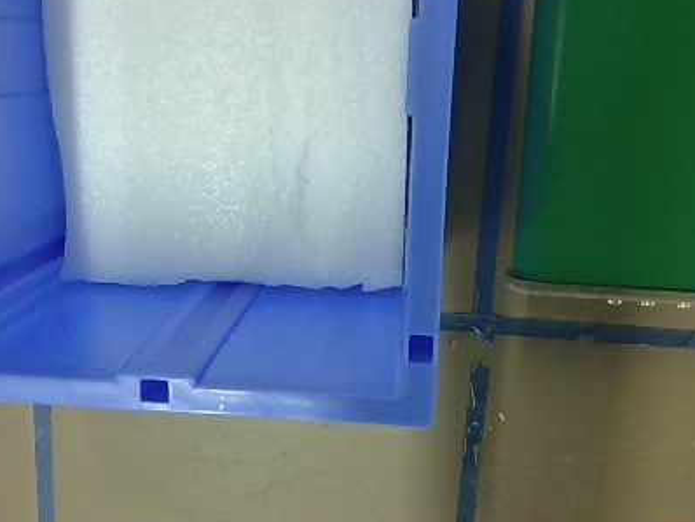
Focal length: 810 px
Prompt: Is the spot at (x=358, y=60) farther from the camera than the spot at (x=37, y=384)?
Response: yes

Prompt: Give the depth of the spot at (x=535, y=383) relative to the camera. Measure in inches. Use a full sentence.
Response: From where the picture was taken, the spot at (x=535, y=383) is about 16.8 inches away.

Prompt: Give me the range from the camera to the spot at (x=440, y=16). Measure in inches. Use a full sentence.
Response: The spot at (x=440, y=16) sits 10.1 inches from the camera.

